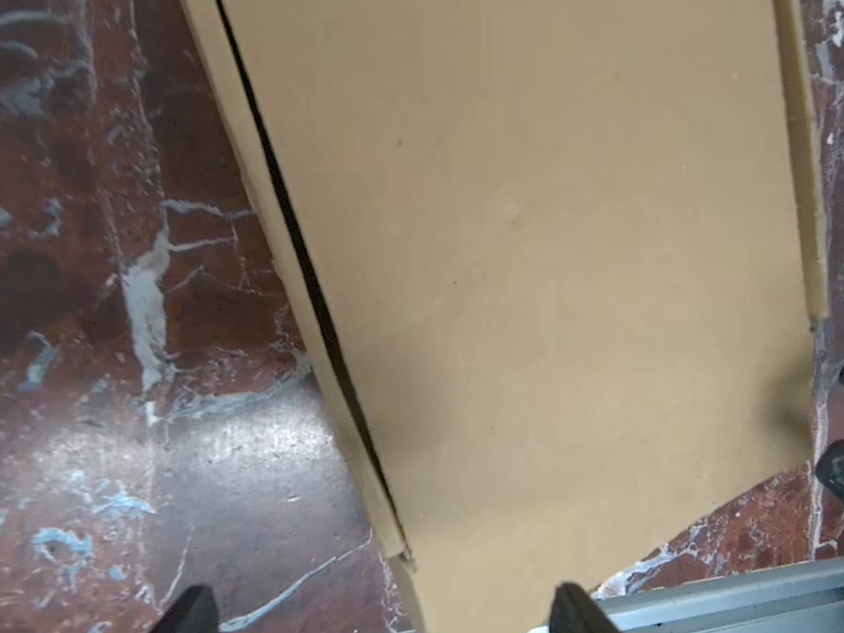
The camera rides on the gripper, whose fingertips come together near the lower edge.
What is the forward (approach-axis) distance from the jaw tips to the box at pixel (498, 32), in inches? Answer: 3.0 in
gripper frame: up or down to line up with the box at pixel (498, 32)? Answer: up
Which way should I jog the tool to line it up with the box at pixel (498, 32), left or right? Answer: right
